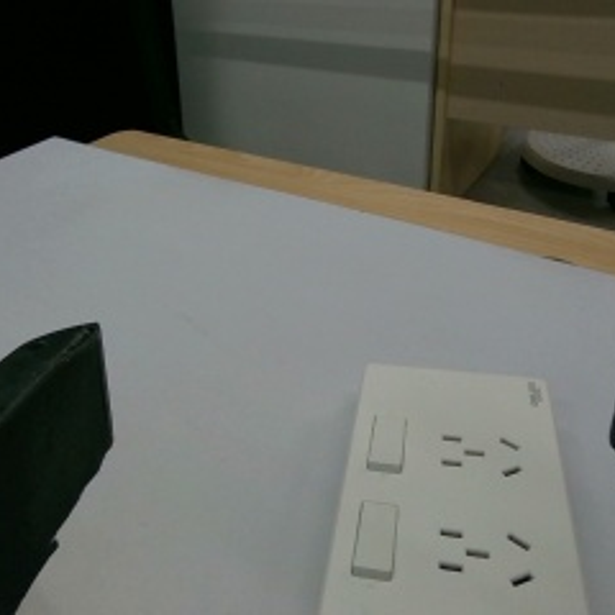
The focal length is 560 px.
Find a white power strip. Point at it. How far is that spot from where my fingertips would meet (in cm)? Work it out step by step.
Where the fingertips would meet: at (355, 339), depth ~ 11.2 cm
White power strip: at (454, 544), depth ~ 19.5 cm
Ahead = object depth - fingertip depth = 19.5 - 11.2 = 8.3 cm
Right of the fingertips ~ 4.1 cm
Down from the fingertips ~ 7.7 cm
Total distance = sqrt(ahead**2 + right**2 + down**2) = sqrt(8.3**2 + 4.1**2 + 7.7**2) = 12.0 cm
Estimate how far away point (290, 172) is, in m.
0.555
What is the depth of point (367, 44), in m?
1.432
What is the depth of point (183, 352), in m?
0.322
